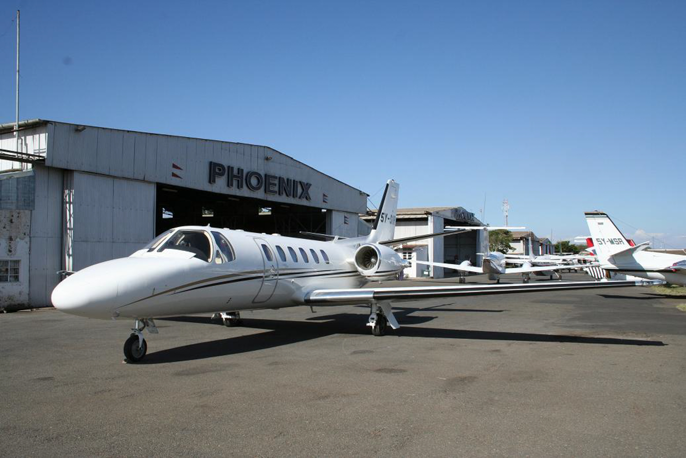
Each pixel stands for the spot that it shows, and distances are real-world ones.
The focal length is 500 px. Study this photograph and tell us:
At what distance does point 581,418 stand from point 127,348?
678cm

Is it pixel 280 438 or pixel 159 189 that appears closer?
pixel 280 438

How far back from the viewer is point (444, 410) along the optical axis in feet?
18.6

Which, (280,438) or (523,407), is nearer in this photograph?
(280,438)

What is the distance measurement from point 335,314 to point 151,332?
28.1 ft

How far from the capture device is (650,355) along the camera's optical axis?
916 cm

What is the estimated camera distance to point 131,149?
21.1 meters

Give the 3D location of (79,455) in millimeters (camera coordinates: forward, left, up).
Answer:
(4336, 2273, -1956)

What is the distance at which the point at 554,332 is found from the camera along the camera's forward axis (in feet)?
40.3

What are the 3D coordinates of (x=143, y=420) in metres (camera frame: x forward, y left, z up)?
(5.32, 2.11, -2.02)

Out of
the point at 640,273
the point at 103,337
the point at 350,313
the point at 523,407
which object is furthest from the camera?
the point at 640,273

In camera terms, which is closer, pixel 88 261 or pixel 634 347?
pixel 634 347

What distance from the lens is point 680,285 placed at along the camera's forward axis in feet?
81.0

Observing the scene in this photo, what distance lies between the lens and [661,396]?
6.28 m

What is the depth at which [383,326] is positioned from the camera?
12.0 metres

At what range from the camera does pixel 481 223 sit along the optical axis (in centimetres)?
6525

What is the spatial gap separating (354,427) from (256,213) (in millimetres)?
35430

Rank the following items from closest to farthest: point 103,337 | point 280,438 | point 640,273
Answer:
point 280,438 → point 103,337 → point 640,273

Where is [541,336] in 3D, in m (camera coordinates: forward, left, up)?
(11.66, -4.61, -2.49)

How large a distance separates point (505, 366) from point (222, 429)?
4.97 m

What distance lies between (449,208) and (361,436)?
51.9 meters

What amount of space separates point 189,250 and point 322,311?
354 inches

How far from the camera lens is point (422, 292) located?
10984 millimetres
